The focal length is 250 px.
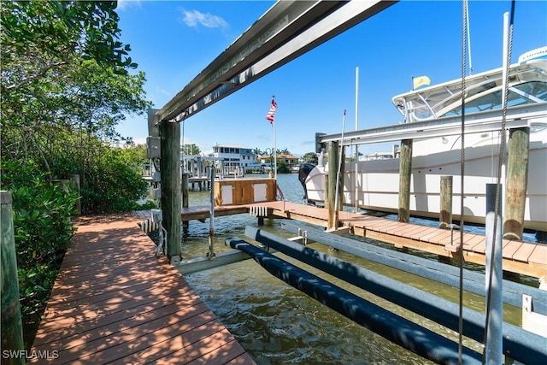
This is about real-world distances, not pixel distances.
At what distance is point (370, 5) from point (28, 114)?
24.0ft

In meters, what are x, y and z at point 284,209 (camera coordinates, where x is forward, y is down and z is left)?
(9.67, 1.04, -0.41)

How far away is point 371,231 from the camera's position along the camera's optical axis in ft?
22.0

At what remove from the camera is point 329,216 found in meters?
7.48

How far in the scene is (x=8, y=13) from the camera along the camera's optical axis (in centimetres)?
318

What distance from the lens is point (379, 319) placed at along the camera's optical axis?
255 cm

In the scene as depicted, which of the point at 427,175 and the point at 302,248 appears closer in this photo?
the point at 302,248

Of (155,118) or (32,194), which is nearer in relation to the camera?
(32,194)

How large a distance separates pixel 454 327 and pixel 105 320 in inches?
144

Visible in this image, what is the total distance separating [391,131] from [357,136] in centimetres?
100

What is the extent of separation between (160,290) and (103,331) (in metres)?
0.90

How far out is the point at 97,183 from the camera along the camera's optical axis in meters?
9.38

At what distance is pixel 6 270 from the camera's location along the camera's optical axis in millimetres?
1606

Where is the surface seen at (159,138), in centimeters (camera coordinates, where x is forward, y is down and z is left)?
(437, -77, 197)

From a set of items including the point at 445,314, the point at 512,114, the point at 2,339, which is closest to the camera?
the point at 2,339

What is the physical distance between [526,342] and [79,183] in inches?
440

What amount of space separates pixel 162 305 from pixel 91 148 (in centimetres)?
875

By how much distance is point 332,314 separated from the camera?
451 cm

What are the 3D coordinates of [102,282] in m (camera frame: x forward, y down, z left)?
(3.67, 1.45, 2.47)

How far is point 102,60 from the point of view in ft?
9.61

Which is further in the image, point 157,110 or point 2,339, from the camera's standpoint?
point 157,110

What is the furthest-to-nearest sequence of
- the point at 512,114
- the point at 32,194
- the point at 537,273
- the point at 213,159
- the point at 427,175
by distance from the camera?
the point at 213,159, the point at 427,175, the point at 512,114, the point at 537,273, the point at 32,194

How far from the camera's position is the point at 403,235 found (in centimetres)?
601
